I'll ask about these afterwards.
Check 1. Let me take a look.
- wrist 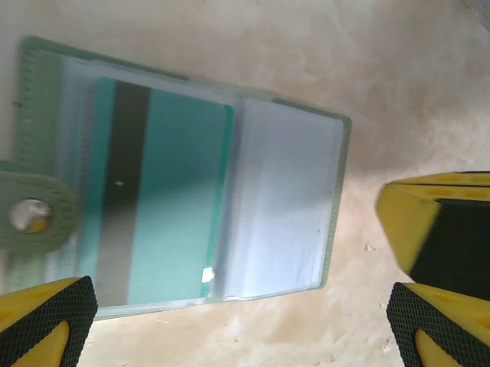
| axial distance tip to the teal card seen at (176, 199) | 4.3 centimeters. |
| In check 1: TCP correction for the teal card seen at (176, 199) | Left by 2.8 centimeters, up by 1.1 centimeters. |
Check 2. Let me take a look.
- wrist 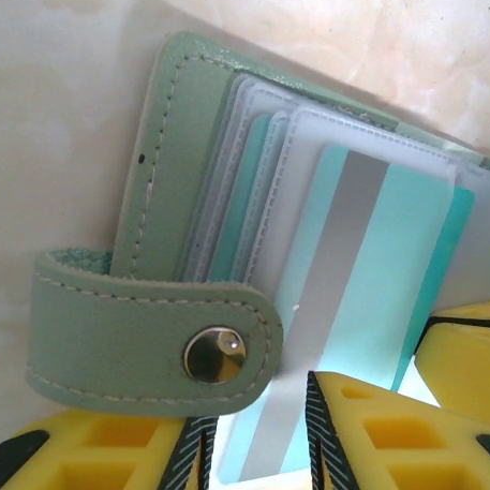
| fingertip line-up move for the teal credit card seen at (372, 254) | Right by 2.7 centimeters, up by 2.2 centimeters. |
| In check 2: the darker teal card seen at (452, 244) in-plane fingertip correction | Right by 5.4 centimeters, up by 1.8 centimeters. |
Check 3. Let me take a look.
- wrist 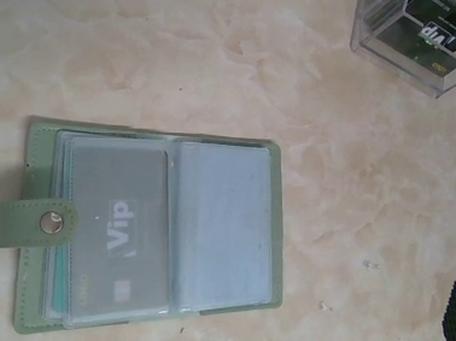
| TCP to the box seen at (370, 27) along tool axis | 29.6 centimeters. |
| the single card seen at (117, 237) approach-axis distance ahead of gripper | 13.3 centimeters. |
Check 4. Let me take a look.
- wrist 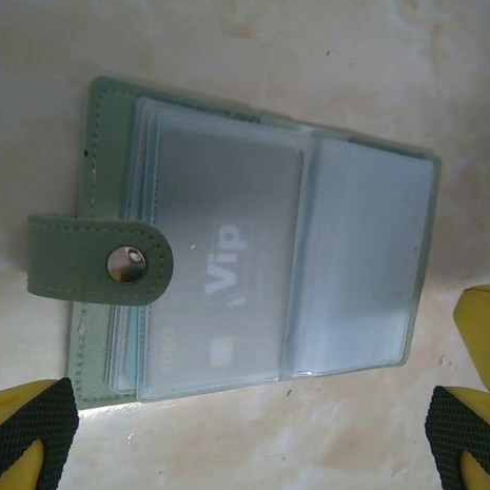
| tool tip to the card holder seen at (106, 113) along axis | 6.2 centimeters. |
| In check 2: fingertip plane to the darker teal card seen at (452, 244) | 3.7 centimeters. |
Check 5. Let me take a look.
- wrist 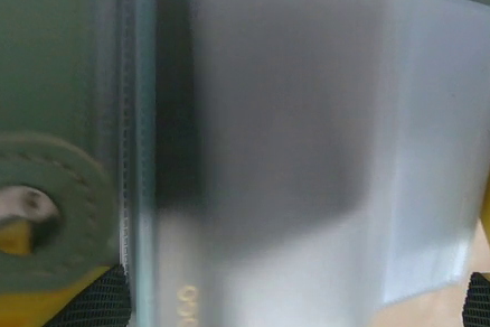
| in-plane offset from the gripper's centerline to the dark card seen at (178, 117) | Left by 2.4 centimeters, up by 3.5 centimeters. |
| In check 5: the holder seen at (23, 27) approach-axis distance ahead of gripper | 0.7 centimeters. |
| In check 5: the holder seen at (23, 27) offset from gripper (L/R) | Left by 4.8 centimeters. |
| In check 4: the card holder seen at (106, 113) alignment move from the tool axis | Left by 4.5 centimeters, up by 5.5 centimeters. |
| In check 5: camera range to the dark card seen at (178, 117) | 8.9 centimeters. |
